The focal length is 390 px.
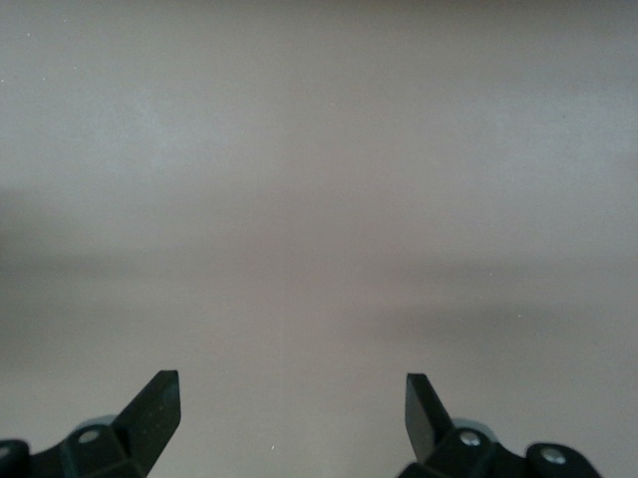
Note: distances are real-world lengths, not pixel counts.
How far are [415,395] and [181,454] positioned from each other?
61.2cm

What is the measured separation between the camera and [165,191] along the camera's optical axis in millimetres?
543

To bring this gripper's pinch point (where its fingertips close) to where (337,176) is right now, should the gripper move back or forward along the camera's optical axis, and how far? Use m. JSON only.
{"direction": "forward", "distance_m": 0.377}

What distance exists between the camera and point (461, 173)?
54.1 centimetres

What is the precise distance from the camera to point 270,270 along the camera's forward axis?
561mm

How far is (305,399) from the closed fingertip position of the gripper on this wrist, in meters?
0.469

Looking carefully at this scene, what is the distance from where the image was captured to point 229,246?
0.555 m

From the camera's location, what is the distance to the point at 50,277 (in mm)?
561

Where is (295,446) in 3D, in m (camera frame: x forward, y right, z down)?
(0.607, -0.041, 0.326)

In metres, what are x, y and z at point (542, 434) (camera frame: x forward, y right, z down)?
(0.604, 0.350, 0.308)

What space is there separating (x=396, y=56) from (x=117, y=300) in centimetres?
52.8

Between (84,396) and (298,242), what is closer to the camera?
(298,242)

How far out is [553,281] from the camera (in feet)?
1.855

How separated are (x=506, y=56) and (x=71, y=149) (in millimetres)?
613

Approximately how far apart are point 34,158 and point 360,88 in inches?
18.28

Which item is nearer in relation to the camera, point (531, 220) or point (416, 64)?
point (416, 64)

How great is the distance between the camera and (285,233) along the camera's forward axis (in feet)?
1.812

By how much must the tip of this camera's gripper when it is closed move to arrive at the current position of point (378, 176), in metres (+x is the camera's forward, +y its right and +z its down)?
(0.377, 0.090, -0.149)

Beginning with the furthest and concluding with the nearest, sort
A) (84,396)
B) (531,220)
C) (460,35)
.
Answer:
(84,396)
(531,220)
(460,35)

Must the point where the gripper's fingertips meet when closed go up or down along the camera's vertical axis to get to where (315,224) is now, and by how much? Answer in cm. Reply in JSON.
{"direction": "up", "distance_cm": 8.3}

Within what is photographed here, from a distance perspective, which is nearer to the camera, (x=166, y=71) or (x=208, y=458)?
(x=166, y=71)

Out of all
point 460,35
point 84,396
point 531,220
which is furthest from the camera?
point 84,396

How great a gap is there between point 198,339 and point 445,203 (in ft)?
1.354

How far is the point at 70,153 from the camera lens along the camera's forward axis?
1.752 feet

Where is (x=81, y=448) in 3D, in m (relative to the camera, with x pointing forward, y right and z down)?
(0.100, -0.063, 0.055)

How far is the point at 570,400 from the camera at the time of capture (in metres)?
0.595

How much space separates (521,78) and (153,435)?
588 mm
